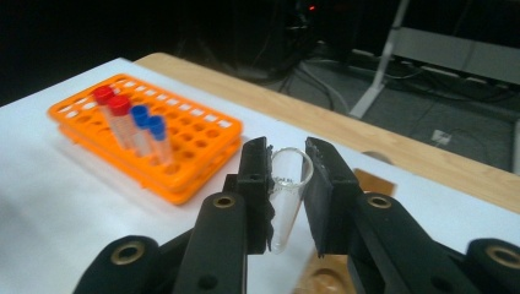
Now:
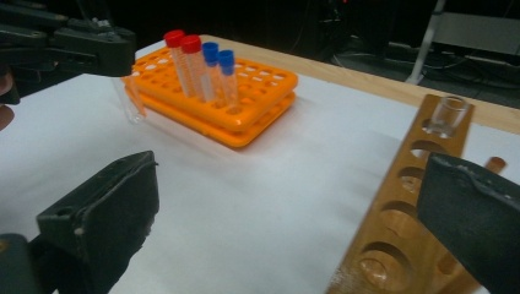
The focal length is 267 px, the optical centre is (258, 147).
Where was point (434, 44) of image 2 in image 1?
[394, 56]
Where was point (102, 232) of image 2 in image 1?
on the gripper
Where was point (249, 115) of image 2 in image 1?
[187, 174]
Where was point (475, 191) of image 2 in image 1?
on the gripper
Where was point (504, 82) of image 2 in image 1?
[454, 94]
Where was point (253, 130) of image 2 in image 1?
[193, 185]
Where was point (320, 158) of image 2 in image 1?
hidden
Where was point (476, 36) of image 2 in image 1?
[429, 51]
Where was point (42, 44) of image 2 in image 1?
out of view
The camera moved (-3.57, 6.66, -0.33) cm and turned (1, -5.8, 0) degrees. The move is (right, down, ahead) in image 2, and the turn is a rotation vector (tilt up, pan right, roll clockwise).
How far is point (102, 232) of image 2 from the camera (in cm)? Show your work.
In image 1: it moves with the camera, so can't triangulate
Estimated depth ~ 6.0 cm
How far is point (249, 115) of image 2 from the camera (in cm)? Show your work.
In image 1: (187, 174)
Lens distortion: small
Corrected for the turn = (187, 174) rotated by (-1, 5.8, 0) degrees = (215, 178)
Parallax in y = 178 - 115 = 63 px
Pixels from centre = 178 - 147 = 31 px
Depth = (focal length * move down - pixels from centre * move ahead) / parallax = (267 * 6.66 - 31 * (-0.33)) / 63 = (1778.22 - (-10.23)) / 63 = 1788.45 / 63 = 28.4 cm
